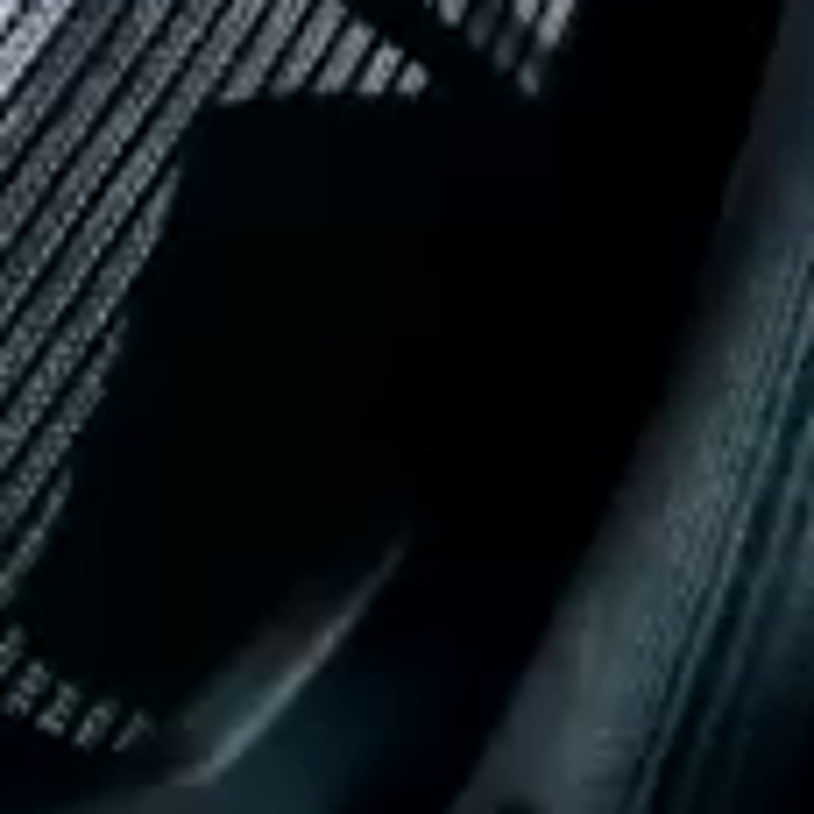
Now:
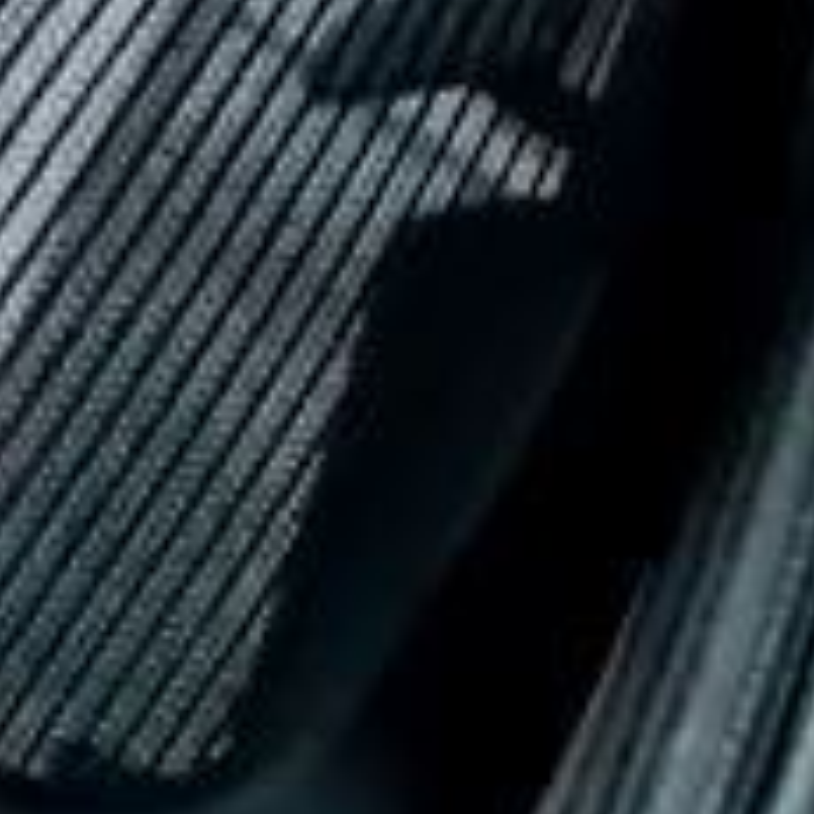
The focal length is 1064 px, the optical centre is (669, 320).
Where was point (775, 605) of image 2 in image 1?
moved
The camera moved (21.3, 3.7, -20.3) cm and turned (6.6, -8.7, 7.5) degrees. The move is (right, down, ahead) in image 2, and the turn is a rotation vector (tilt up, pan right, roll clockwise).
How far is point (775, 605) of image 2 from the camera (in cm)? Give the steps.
Same point in image 1: it moved, so can't triangulate
Estimated depth ≈ 10.0 cm
